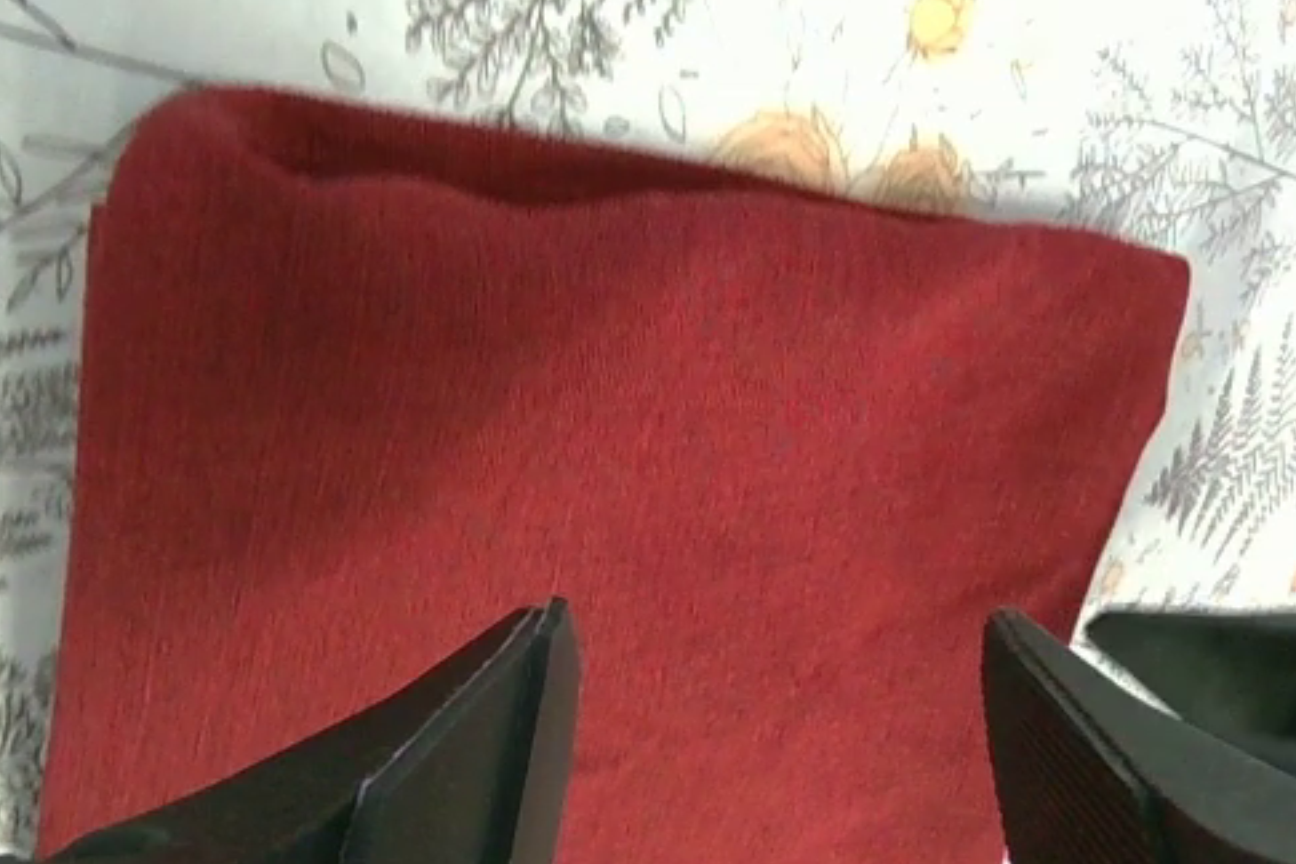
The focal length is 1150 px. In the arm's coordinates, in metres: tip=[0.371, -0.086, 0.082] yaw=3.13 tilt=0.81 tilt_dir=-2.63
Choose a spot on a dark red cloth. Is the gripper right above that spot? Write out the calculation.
Dark red cloth: pixel (502, 369)
Going straight down, the gripper lands at: (529, 462)
Error right in the picture ≈ -0.004 m
Error up in the picture ≈ 0.018 m
Picture right, in the arm's axes = (cos(yaw), sin(yaw)) = (cos(3.13), sin(3.13)) = (-1.000, 0.012)
Picture up, in the arm's axes = (-sin(yaw), cos(yaw)) = (-0.012, -1.000)
Move = error right × picture right + error up × picture up = -0.004 × (-1.000, 0.012) + 0.018 × (-0.012, -1.000) = (0.004, -0.018) m
Goal = tip + move = (0.371, -0.086) + (0.004, -0.018) = (0.375, -0.104) m
Distance to move = √(0.004² + (-0.018)²) = 0.018 m
Lined up (within 0.02 m)? 0.018 < 0.02, so yes
